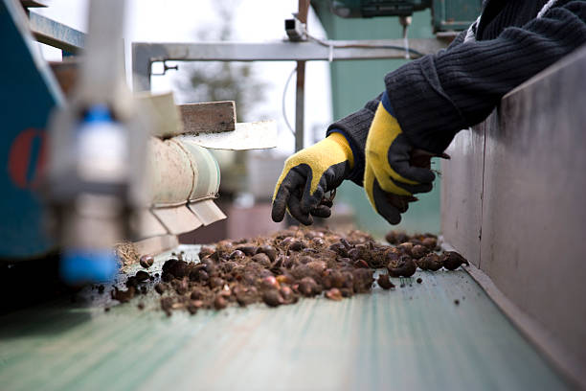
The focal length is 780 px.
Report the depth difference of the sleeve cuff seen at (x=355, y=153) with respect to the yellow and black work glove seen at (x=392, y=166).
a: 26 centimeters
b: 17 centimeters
b
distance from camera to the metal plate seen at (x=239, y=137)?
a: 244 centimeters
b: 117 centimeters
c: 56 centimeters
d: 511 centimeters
b
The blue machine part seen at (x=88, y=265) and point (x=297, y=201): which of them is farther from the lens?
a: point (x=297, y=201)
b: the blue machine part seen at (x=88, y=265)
a
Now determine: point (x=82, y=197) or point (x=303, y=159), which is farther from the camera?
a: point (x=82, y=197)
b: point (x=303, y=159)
b
